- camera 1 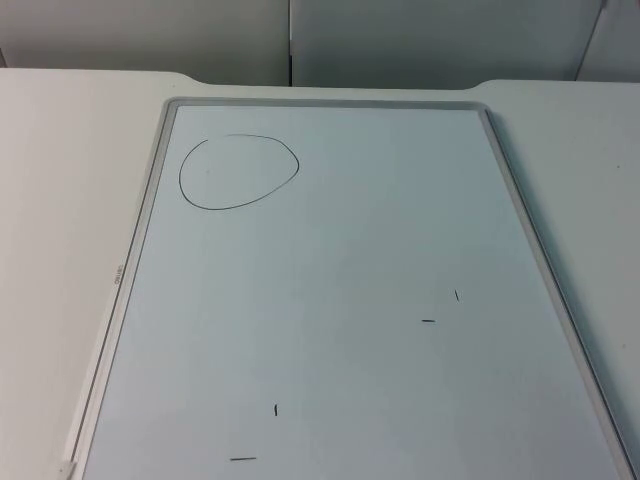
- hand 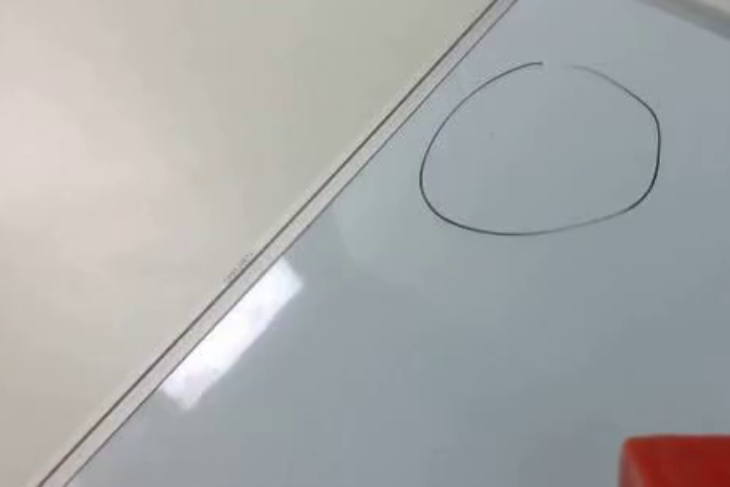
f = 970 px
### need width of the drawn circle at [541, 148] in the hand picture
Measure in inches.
5.1 in

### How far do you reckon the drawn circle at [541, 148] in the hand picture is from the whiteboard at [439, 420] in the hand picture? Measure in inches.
6.8 in

